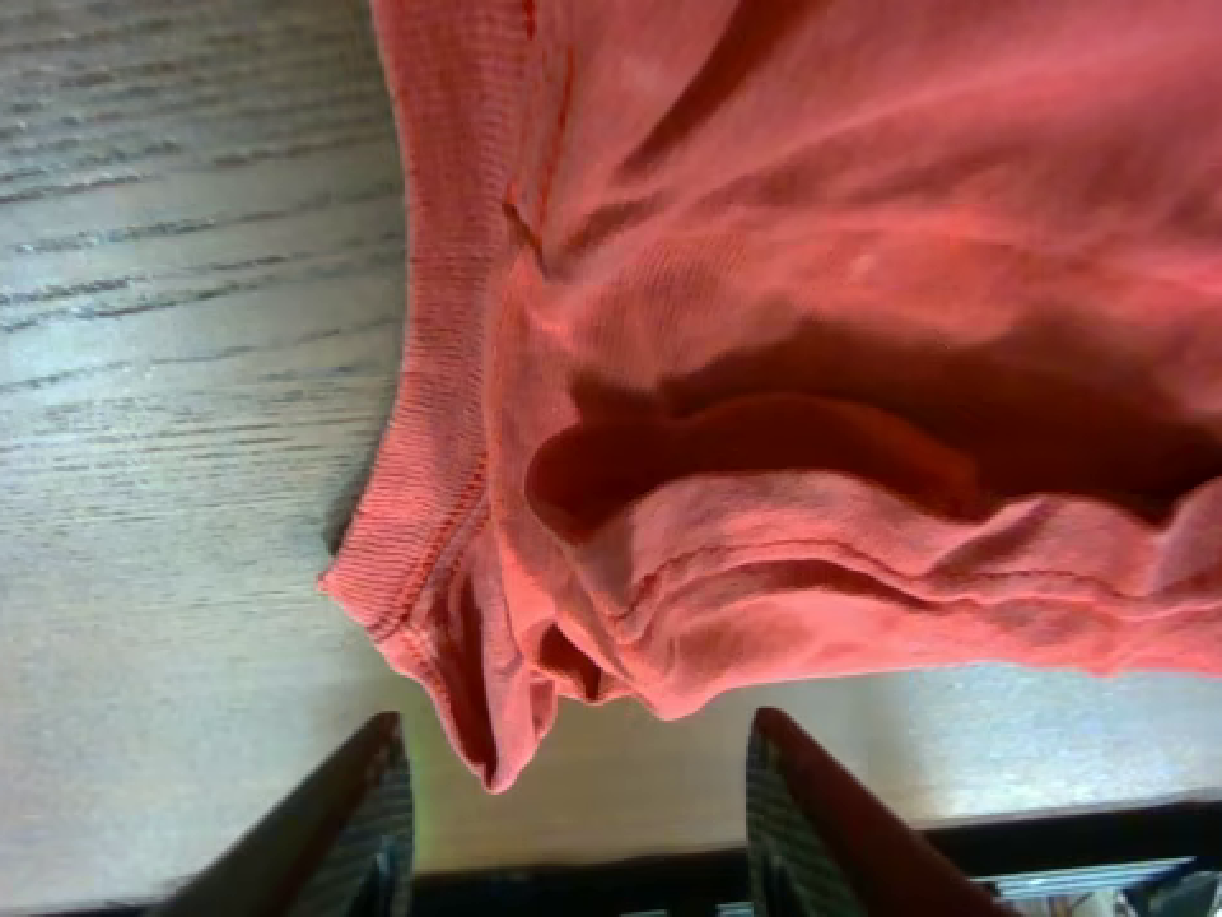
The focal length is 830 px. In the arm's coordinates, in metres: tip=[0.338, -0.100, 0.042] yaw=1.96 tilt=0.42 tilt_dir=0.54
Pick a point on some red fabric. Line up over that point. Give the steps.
Red fabric: pixel (902, 355)
Going straight down, the gripper lands at: (558, 426)
Error right in the image: about 0.043 m
Error up in the image: about 0.025 m
Image right, in the arm's axes = (cos(yaw), sin(yaw)) = (cos(1.96), sin(1.96)) = (-0.379, 0.925)
Image up, in the arm's axes = (-sin(yaw), cos(yaw)) = (-0.925, -0.379)
Move = error right * image right + error up * image up = 0.043 * (-0.379, 0.925) + 0.025 * (-0.925, -0.379) = (-0.039, 0.030) m
Target = tip + move = (0.338, -0.100) + (-0.039, 0.030) = (0.299, -0.070) m
Length of the move = sqrt((-0.039)^2 + 0.030^2) = 0.049 m
Lined up before the move (within 0.02 m)? 0.049 >= 0.02, so no
